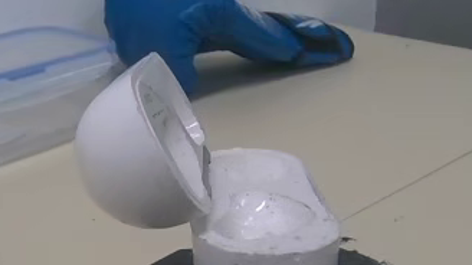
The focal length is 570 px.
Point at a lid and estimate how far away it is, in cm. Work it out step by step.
Position in the image: (135, 147)
Opposite edges: (108, 86), (178, 226)
Size in pixels = √((178 − 108)² + (226 − 86)²) = 157 px
Physical size ≈ 2.1 cm
Distance from the camera = focal length × physical size ÷ size in pixels = 570 × 2.1 ÷ 157 = 7.6 cm
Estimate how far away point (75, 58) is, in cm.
47.8
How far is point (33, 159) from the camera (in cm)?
47.7
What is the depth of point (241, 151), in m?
0.09
